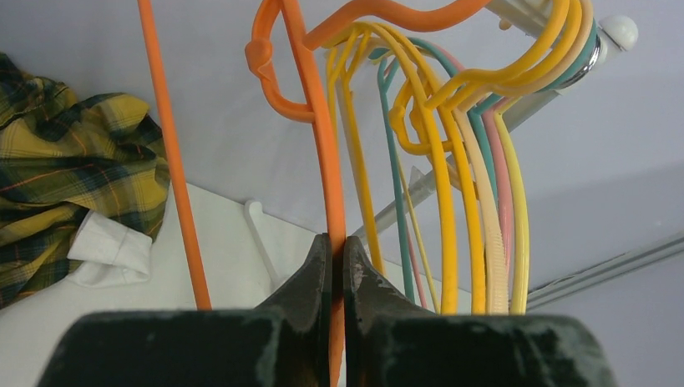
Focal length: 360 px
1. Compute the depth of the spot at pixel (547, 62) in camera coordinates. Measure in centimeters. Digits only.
19.3
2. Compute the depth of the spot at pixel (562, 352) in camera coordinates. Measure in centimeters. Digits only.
3.2
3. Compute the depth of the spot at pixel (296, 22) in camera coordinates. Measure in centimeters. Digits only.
13.4
